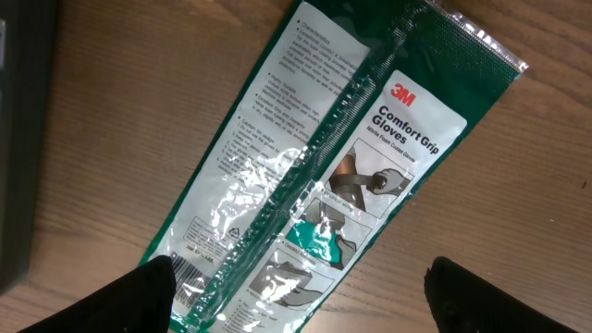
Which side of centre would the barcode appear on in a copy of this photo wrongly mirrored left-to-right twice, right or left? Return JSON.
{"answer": "left"}
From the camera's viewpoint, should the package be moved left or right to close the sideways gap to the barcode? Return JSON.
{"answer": "left"}
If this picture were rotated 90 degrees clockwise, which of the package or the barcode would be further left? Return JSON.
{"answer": "the barcode"}
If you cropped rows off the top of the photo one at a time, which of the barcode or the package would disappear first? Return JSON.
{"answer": "the package"}
